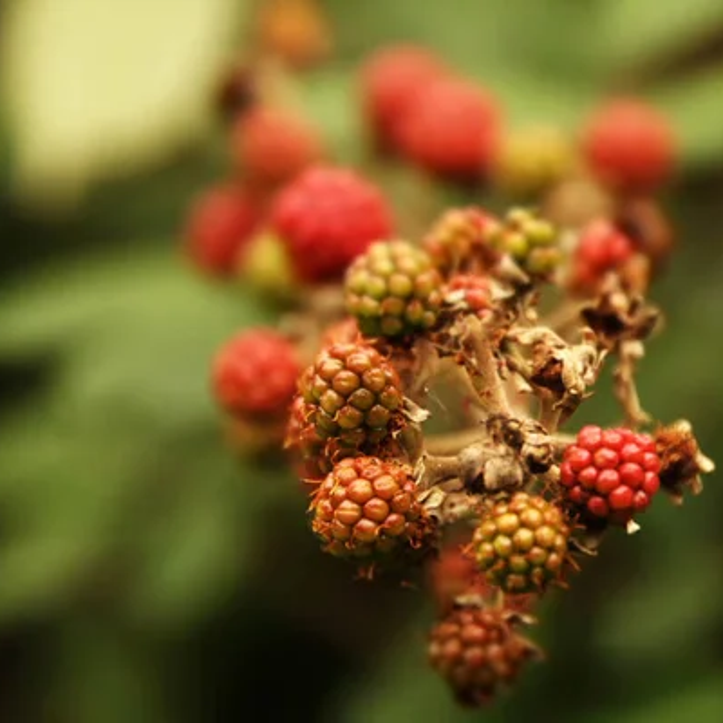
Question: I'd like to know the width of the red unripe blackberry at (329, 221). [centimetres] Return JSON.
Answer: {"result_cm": 1.2}

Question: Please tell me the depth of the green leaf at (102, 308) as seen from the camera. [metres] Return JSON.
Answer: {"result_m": 0.293}

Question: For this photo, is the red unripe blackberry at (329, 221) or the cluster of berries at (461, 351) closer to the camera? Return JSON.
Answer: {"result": "cluster of berries"}

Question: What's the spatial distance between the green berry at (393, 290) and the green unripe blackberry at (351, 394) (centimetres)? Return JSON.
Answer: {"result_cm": 1.4}

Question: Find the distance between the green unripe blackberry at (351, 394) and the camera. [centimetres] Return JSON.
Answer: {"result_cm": 17.6}

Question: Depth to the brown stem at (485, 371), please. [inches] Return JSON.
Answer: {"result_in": 7.2}

